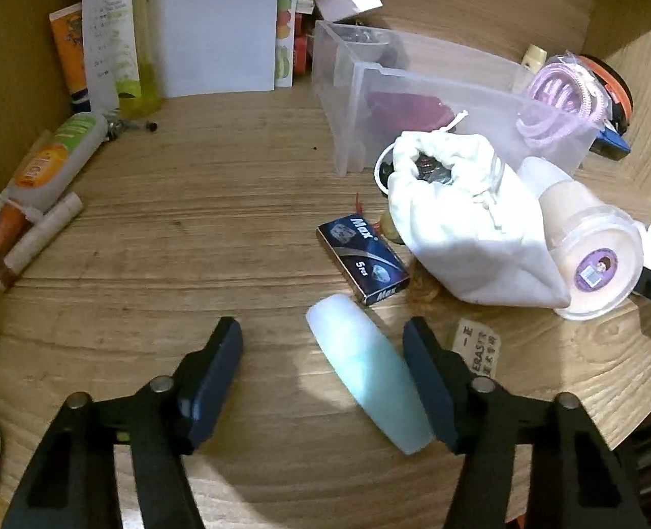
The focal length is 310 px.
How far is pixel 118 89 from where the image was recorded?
214mm

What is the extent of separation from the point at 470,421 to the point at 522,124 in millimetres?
212

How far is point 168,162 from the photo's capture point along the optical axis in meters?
0.196

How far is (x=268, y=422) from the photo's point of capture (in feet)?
0.349

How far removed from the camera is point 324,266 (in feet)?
0.504

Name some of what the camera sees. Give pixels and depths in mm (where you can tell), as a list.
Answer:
- blue Max box (364, 261): 148 mm
- white drawstring bag (466, 230): 115 mm
- clear plastic bin (425, 83)
- pale blue tube (364, 383): 109 mm

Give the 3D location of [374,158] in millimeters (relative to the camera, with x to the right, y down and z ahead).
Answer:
(32, -69, 194)

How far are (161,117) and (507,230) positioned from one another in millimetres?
290

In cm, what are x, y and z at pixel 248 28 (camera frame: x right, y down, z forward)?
(-7.3, -22.2, 22.7)

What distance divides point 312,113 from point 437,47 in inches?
6.46

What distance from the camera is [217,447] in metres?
0.097

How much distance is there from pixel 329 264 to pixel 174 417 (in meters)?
0.105

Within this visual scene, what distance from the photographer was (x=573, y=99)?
19.4 cm

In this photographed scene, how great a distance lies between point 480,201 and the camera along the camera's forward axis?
0.392 feet

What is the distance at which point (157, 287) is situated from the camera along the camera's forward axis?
0.136 m

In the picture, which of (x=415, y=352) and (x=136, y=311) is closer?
(x=415, y=352)

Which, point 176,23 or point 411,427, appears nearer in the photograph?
point 411,427

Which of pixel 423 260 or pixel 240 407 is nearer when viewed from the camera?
pixel 240 407
